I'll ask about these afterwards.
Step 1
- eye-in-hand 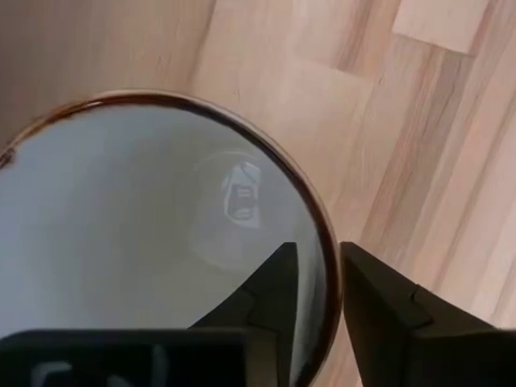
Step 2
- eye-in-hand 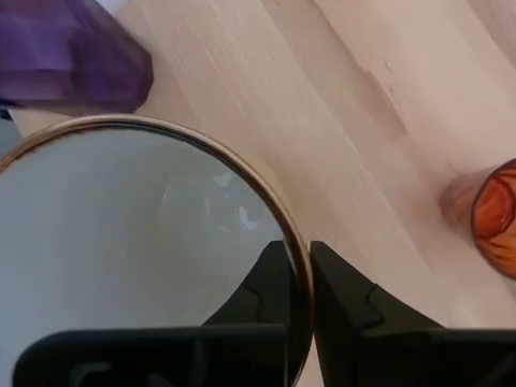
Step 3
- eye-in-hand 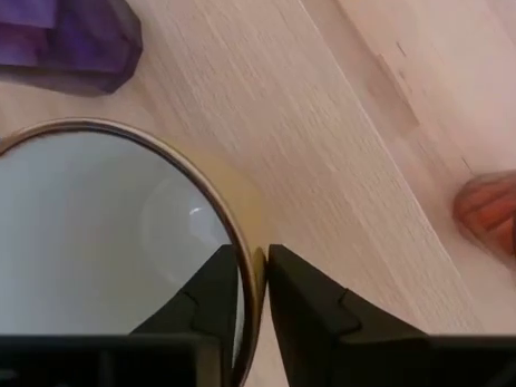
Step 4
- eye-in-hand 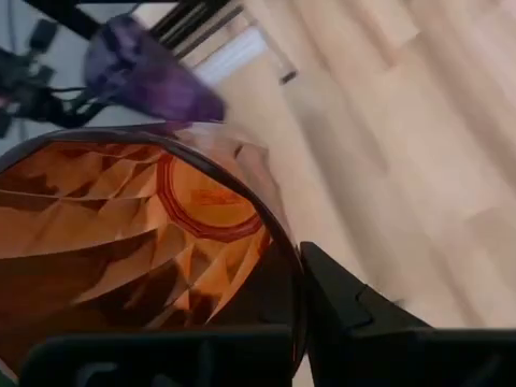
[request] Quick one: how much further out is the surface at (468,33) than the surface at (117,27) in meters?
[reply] About 0.122 meters
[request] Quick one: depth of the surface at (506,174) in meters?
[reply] About 0.422 meters
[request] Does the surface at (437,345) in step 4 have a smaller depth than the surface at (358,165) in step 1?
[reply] Yes
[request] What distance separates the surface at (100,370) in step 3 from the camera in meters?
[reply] About 0.034 meters
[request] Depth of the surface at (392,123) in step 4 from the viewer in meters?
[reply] About 0.503 meters
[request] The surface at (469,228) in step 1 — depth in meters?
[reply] About 0.184 meters
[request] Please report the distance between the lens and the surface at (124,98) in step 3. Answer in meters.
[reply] About 0.204 meters
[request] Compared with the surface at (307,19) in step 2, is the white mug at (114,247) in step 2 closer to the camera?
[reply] Yes
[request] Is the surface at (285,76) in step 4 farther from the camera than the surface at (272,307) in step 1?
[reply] Yes
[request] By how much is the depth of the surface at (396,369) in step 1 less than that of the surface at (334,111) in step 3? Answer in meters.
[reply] 0.126 meters
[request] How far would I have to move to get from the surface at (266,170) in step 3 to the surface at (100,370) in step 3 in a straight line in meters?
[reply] About 0.167 meters
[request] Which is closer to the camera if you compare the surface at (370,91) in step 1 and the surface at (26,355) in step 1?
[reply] The surface at (26,355) in step 1
